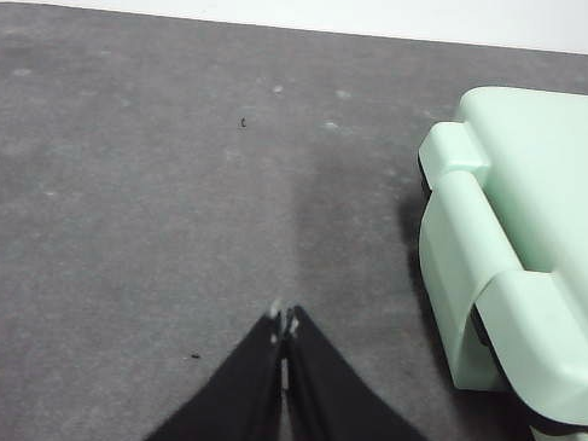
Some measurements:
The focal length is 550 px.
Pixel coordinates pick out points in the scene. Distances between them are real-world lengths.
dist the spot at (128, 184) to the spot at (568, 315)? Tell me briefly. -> The spot at (128, 184) and the spot at (568, 315) are 275mm apart.
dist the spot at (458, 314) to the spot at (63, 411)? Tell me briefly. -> The spot at (458, 314) and the spot at (63, 411) are 170mm apart.
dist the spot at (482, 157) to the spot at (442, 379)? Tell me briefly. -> The spot at (482, 157) and the spot at (442, 379) are 110mm apart.
